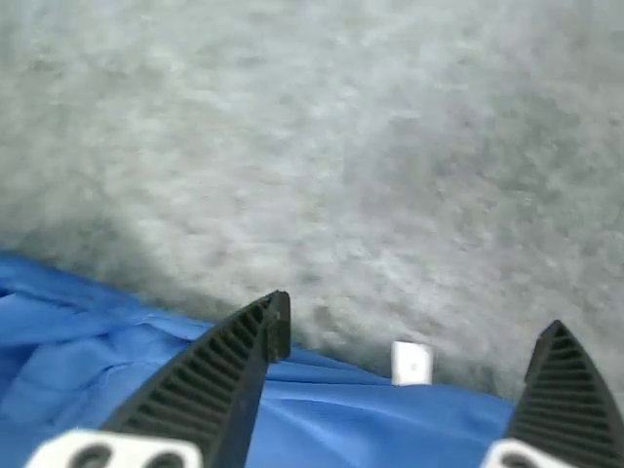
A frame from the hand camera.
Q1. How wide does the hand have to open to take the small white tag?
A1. Roughly 0.017 m

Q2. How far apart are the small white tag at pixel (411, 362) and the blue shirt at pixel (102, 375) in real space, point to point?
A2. Roughly 0.125 m

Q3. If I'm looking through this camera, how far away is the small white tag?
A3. Roughly 0.186 m

